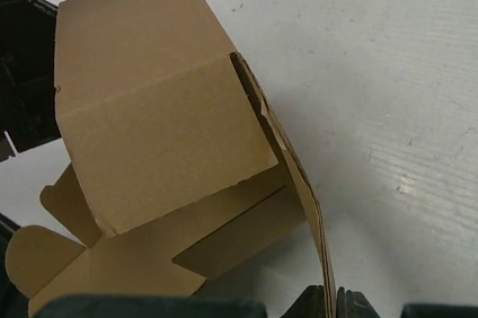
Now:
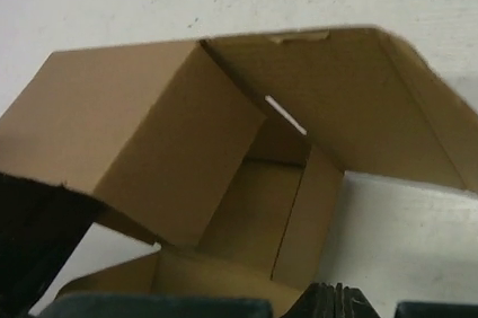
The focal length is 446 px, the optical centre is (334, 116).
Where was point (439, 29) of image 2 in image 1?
[461, 80]
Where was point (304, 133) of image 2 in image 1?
moved
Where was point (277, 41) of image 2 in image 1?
moved
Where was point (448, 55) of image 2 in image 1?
[464, 105]
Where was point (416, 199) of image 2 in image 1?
[409, 222]
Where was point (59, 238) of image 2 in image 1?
moved
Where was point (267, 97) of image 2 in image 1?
moved
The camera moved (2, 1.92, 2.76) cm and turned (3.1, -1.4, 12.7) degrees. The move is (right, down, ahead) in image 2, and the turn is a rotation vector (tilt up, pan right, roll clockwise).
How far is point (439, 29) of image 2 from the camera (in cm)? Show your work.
Match in image 1: (461, 80)
Lens distortion: small
With the camera's turn undone = (461, 80) rotated by (-3.1, 1.4, -12.7) degrees = (464, 76)
Parallax in y = 76 - 29 = 47 px
Pixels from centre = 76 - 116 = -40 px
Depth = (focal length * move down - pixels from centre * move ahead) / parallax = (446 * 1.92 - (-40) * 2.76) / 47 = (856.32 - (-110.4)) / 47 = 966.72 / 47 = 20.6 cm
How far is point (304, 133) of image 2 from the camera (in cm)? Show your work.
Match in image 1: it moved, so can't triangulate
Depth ~ 18.0 cm
